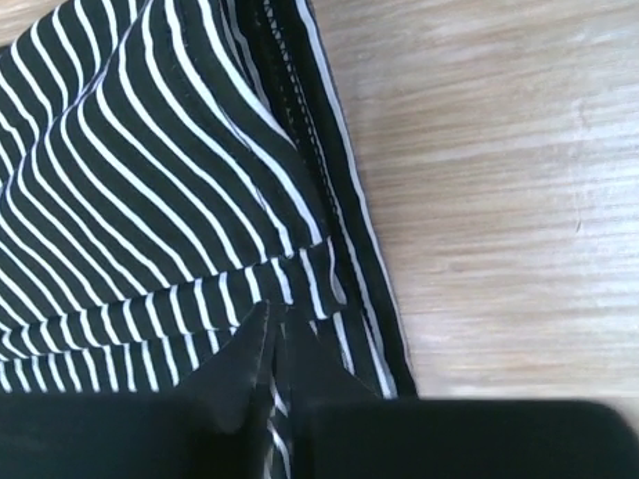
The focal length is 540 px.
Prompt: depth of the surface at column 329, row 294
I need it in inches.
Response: 6.9 inches

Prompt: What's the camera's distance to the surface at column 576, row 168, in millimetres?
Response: 151 millimetres

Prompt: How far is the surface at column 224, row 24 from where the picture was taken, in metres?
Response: 0.135 metres

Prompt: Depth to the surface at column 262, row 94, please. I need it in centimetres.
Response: 16.2 centimetres

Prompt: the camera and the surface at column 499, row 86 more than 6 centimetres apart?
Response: yes

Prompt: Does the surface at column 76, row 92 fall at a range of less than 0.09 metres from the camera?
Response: no

